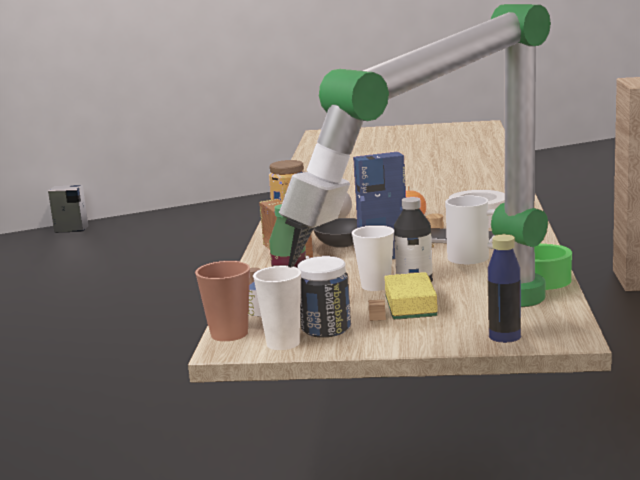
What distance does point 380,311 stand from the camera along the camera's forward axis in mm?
1516

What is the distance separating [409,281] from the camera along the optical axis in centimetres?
157.2

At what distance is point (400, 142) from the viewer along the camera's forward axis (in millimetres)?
2767

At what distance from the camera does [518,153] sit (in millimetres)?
1475

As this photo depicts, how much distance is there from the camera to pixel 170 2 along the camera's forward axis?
4.554 m

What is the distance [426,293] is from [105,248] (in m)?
2.906

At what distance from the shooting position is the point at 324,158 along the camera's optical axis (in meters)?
1.216

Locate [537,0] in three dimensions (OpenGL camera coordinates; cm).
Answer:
(113.8, 125.3, -520.9)

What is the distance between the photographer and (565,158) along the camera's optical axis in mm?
5200

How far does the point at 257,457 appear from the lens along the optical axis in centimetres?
243.2

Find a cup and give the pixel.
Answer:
(279,305)

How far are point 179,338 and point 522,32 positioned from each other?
203.2 centimetres

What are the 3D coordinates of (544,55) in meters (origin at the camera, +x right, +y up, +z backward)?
(1.197, 0.984, -5.307)

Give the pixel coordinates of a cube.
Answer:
(376, 310)

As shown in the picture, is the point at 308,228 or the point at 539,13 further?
the point at 539,13

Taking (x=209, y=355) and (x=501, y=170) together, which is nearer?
(x=209, y=355)

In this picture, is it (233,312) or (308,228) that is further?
(233,312)

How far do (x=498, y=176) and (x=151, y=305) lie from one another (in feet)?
5.263

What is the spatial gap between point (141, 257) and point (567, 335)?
2.855m
